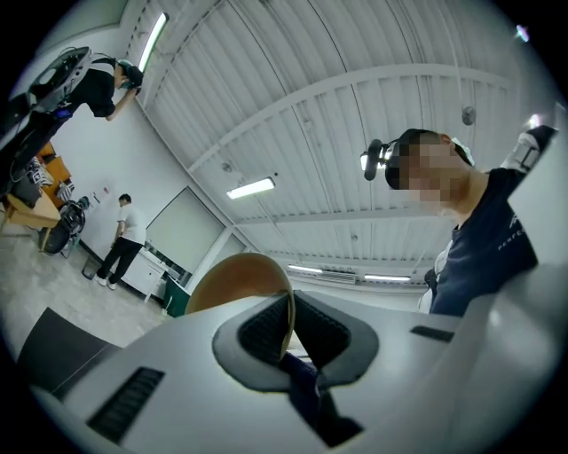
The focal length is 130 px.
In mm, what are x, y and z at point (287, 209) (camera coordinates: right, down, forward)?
(35, -353, 2829)

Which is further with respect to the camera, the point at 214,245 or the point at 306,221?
the point at 214,245

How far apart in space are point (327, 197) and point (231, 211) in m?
2.724

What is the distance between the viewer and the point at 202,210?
3262 millimetres

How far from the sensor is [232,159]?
2252 millimetres

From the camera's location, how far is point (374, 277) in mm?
3104

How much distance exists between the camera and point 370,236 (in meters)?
2.525

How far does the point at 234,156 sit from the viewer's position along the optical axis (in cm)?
218.4

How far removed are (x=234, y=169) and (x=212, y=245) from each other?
7.832 feet

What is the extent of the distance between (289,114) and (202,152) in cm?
200.5

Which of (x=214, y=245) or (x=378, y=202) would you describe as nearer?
(x=378, y=202)

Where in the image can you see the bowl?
(232, 279)

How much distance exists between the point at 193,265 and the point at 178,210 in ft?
4.747

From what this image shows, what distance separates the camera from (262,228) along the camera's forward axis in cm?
374.0

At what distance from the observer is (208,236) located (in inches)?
133.51

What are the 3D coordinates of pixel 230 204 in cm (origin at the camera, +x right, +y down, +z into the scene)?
(-151.0, -59.3, 344.3)

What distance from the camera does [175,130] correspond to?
6.599 feet

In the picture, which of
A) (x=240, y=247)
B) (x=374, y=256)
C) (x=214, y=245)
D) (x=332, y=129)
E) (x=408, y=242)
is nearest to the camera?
(x=332, y=129)
